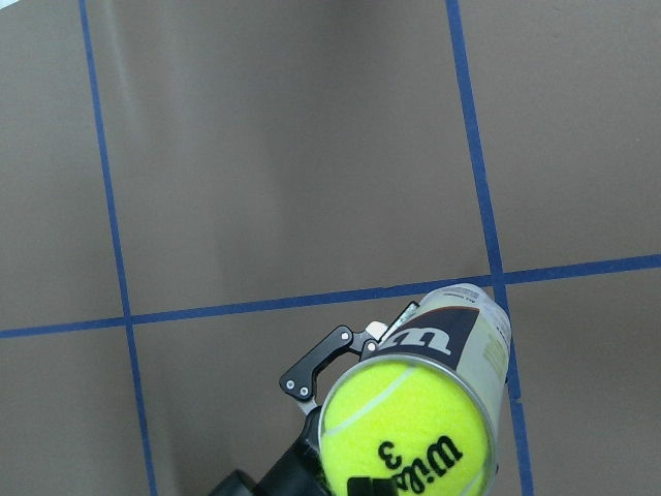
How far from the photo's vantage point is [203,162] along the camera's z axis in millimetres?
499

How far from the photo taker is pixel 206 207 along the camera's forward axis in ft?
1.643

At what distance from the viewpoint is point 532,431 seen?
0.400m

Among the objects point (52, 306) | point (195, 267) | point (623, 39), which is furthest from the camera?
point (52, 306)

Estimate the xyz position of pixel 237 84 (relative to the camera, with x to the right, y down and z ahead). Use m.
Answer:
(-0.094, -0.163, 0.481)

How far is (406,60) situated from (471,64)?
0.185 feet

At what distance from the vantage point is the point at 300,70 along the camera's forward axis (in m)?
0.456

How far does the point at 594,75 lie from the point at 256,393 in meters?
0.418

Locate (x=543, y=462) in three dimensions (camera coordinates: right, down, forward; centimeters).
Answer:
(17.9, 18.1, 39.8)

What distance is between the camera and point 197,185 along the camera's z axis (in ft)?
1.650

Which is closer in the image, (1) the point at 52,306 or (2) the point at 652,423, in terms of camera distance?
(2) the point at 652,423

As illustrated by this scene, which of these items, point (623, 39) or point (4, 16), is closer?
point (623, 39)

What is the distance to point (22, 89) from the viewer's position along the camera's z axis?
0.583 m

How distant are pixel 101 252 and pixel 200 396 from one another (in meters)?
0.203

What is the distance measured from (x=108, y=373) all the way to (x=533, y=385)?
460 mm

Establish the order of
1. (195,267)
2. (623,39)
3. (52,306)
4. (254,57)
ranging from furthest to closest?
(52,306) > (195,267) > (254,57) > (623,39)

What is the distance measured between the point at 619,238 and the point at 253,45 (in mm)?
371

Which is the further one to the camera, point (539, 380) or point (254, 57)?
point (254, 57)

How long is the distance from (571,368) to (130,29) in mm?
553

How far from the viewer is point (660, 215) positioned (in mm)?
361

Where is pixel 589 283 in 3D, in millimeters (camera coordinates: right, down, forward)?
(207, 30, 380)

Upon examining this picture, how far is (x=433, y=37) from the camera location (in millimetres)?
412

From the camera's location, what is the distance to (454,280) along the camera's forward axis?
416mm
